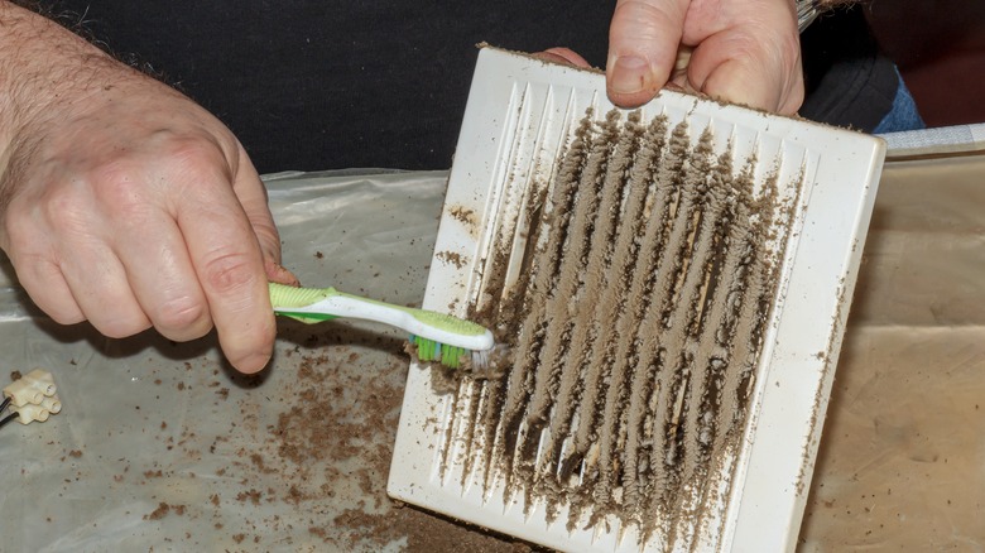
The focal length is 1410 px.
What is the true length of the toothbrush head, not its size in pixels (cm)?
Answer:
3
